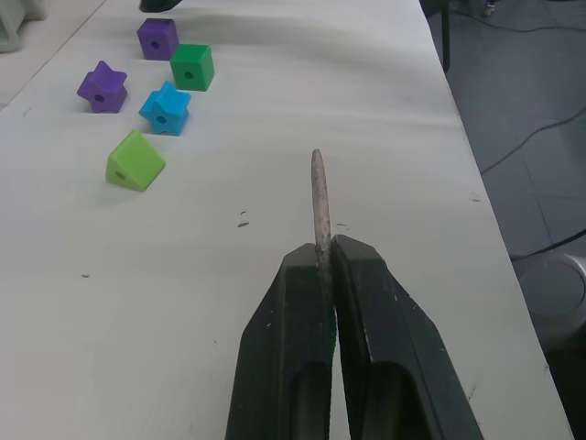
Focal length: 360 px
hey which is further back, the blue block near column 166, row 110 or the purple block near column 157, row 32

The farther one is the purple block.

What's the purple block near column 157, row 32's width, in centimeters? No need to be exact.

It measures about 4 cm.

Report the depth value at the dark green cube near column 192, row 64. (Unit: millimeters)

That's 306 mm.

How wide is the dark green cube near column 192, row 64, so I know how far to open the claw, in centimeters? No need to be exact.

About 4 cm across.

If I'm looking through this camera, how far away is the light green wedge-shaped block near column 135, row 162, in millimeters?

Its depth is about 244 mm.

